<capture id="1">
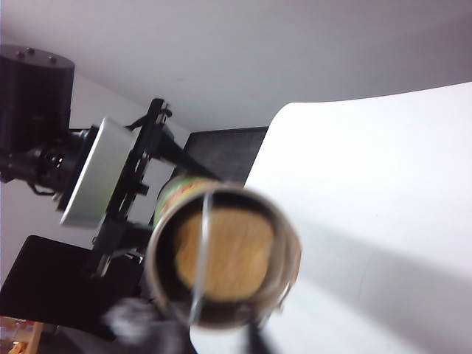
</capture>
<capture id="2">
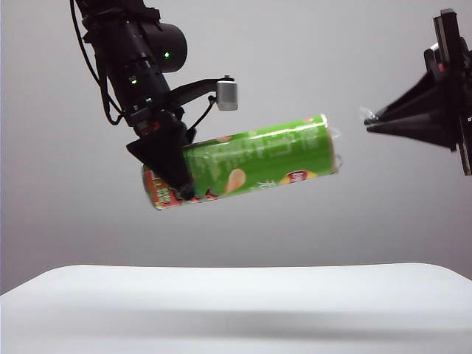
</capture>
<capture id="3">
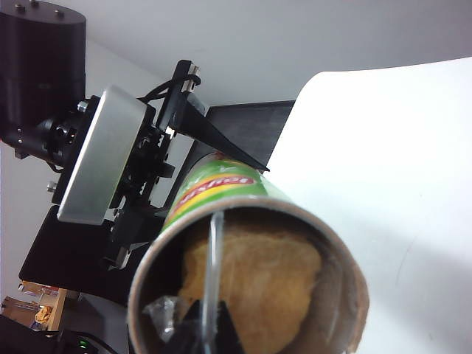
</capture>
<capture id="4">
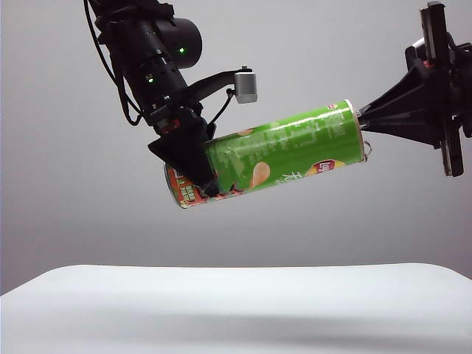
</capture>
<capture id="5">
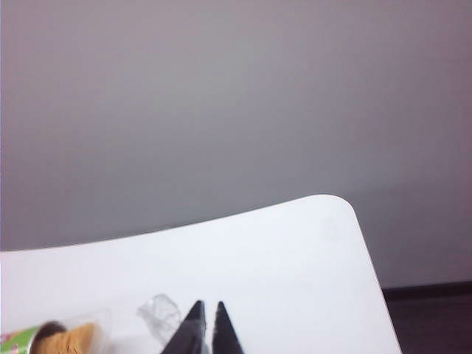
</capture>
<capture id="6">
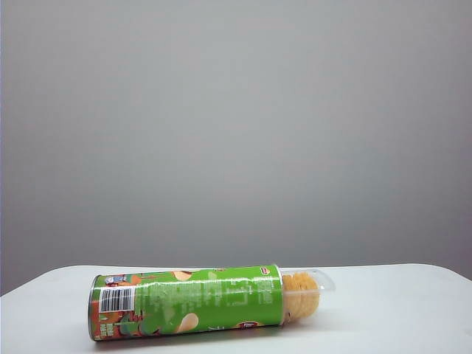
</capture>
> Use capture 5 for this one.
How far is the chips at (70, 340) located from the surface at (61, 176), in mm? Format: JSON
{"value_mm": 647}
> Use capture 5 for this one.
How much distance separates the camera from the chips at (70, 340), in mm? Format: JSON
{"value_mm": 327}
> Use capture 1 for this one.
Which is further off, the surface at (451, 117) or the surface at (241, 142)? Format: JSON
{"value": "surface at (241, 142)"}
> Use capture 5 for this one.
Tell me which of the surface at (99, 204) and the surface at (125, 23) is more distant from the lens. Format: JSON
{"value": "surface at (99, 204)"}
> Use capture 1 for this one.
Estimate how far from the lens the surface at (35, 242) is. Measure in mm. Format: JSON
{"value_mm": 1331}
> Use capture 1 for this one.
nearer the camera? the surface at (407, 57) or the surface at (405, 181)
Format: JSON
{"value": "surface at (405, 181)"}
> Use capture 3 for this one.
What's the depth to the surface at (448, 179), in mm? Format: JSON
{"value_mm": 316}
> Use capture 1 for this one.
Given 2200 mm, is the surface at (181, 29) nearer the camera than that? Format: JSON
{"value": true}
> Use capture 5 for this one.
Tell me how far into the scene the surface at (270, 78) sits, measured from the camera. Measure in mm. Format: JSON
{"value_mm": 692}
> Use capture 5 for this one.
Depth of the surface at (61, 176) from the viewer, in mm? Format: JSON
{"value_mm": 877}
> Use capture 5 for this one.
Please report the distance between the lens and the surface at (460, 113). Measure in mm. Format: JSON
{"value_mm": 704}
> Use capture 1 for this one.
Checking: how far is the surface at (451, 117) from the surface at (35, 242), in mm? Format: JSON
{"value_mm": 1460}
